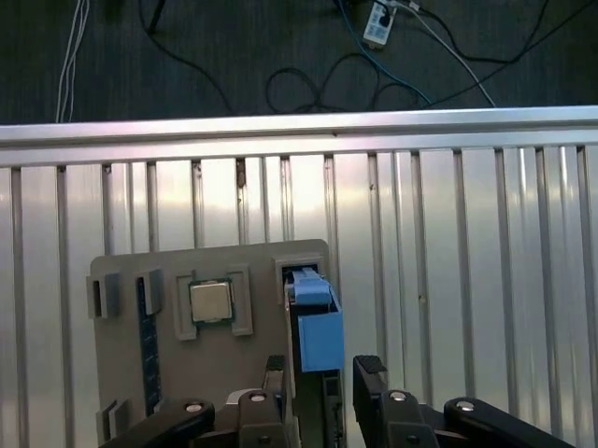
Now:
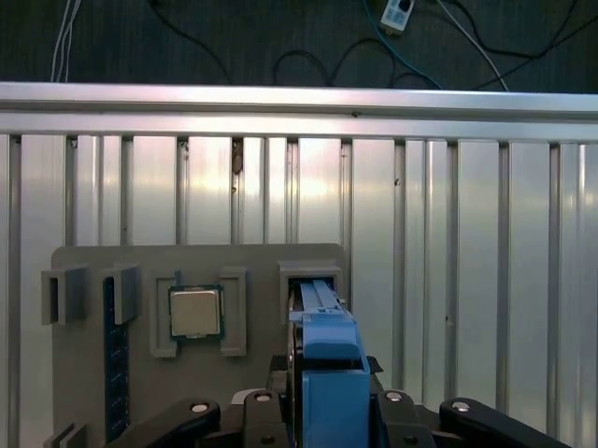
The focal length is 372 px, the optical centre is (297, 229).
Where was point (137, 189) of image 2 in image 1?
[161, 205]
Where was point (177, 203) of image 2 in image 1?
[194, 214]
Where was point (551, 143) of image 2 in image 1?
[496, 148]
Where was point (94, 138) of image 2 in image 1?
[124, 165]
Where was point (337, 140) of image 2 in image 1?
[321, 156]
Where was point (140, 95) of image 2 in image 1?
[159, 128]
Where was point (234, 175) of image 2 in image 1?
[238, 189]
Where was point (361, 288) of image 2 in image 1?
[347, 276]
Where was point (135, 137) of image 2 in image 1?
[158, 162]
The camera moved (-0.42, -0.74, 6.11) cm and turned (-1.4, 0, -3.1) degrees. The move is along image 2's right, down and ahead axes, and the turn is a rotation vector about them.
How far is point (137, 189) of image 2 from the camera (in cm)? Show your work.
Match in image 1: (161, 205)
Lens distortion: small
Without the rotation = (161, 205) rotated by (1.4, 0, 3.1) degrees = (162, 189)
Disparity in x = 162 - 137 = 25 px
Pixels from centre = 162 - 297 = -135 px
Depth = (focal length * move right - pixels from centre * move ahead) / disparity = (372 * (-0.42) - (-135) * 6.11) / 25 = (-156.24 - (-824.85)) / 25 = 668.61 / 25 = 26.7 cm
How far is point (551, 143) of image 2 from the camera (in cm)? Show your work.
Match in image 1: (496, 148)
Lens distortion: small
Without the rotation = (496, 148) rotated by (1.4, 0, 3.1) degrees = (501, 149)
Disparity in x = 501 - 551 = -50 px
Pixels from centre = 501 - 297 = 204 px
Depth = (focal length * move right - pixels from centre * move ahead) / disparity = (372 * (-0.42) - 204 * 6.11) / (-50) = (-156.24 - 1246.44) / (-50) = -1402.68 / (-50) = 28.1 cm
